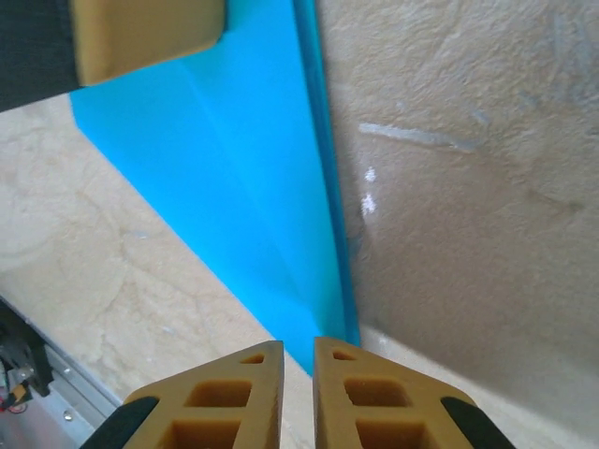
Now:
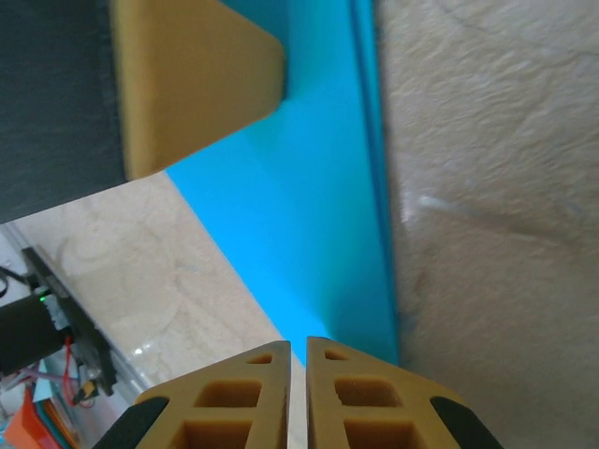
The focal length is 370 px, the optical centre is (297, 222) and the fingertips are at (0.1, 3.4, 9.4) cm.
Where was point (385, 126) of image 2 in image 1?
[325, 61]
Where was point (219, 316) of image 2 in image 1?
[169, 279]
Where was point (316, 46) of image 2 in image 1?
out of view
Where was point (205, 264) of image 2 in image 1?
[152, 226]
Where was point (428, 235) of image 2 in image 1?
[367, 159]
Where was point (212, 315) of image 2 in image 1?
[162, 279]
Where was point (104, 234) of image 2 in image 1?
[35, 213]
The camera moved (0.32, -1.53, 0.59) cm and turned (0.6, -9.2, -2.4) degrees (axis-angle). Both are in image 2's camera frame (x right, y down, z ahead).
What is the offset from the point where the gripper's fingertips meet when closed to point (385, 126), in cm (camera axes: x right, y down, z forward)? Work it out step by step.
Match in image 1: (325, 61)
Lens distortion: small
Without the rotation = (325, 61) rotated by (-0.6, 9.2, 2.4) degrees = (393, 64)
Shift in y = 64 - 126 = -62 px
Pixels from centre = 64 - 222 = -158 px
Depth = (focal length * move down - pixels from centre * move ahead) / shift = (370 * (-1.53) - (-158) * 0.59) / (-62) = (-566.1 - (-93.22)) / (-62) = -472.88 / (-62) = 7.6 cm
Right of the camera = (x - centre x) * depth / focal length = (385 - 297) * 7.6 / 370 = 1.8 cm
Down from the camera = (y - centre y) * depth / focal length = (126 - 222) * 7.6 / 370 = -2.0 cm
Offset = (right, down, depth) - fingertips = (1.8, -2.0, 7.6) - (0.1, 3.4, 9.4) = (1.7, -5.4, -1.8) cm
Between the fingers? no
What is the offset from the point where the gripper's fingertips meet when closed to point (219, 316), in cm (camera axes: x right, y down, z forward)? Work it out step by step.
Match in image 1: (169, 279)
Lens distortion: small
Without the rotation = (169, 279) rotated by (-0.6, 9.2, 2.4) degrees = (230, 277)
Shift in y = 277 - 316 = -39 px
Pixels from centre = 277 - 222 = 55 px
Depth = (focal length * move down - pixels from centre * move ahead) / shift = (370 * (-1.53) - 55 * 0.59) / (-39) = (-566.1 - 32.45) / (-39) = -598.55 / (-39) = 15.3 cm
Right of the camera = (x - centre x) * depth / focal length = (219 - 297) * 15.3 / 370 = -3.2 cm
Down from the camera = (y - centre y) * depth / focal length = (316 - 222) * 15.3 / 370 = 3.9 cm
Offset = (right, down, depth) - fingertips = (-3.2, 3.9, 15.3) - (0.1, 3.4, 9.4) = (-3.3, 0.5, 5.9) cm
Between the fingers? no
